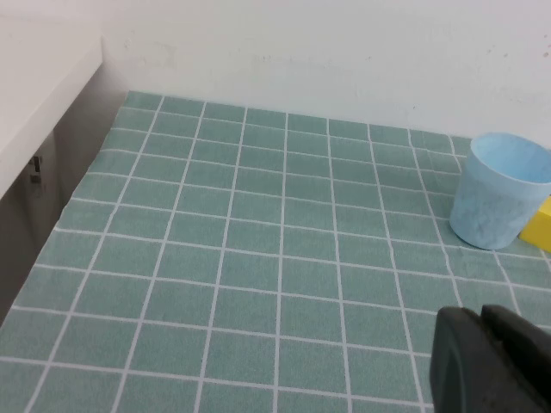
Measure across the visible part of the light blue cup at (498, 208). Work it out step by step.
True size ≈ 11.1 cm
Edge pixels: (486, 248), (520, 136)
Apparent size = √((520 - 486)² + (248 - 136)²) = 117 px
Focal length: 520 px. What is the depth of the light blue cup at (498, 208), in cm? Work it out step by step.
Depth = focal length · true size / apparent size = 520 · 11.1 / 117 = 49.3 cm
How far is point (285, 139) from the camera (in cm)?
60.6
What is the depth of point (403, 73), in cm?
62.5
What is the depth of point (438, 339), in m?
0.112
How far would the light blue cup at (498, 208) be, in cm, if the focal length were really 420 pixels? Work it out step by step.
Depth = focal length · true size / apparent size = 420 · 11.1 / 117 = 39.8 cm
